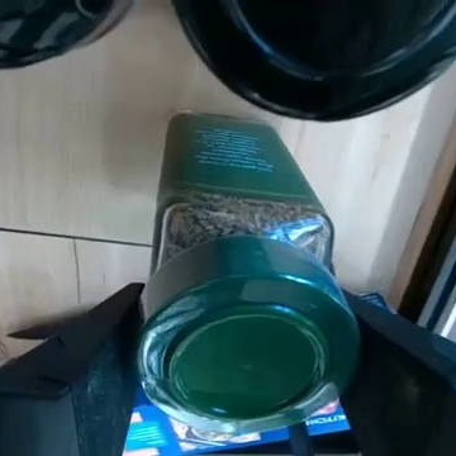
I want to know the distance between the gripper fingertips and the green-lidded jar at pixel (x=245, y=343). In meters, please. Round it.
~0.03 m.
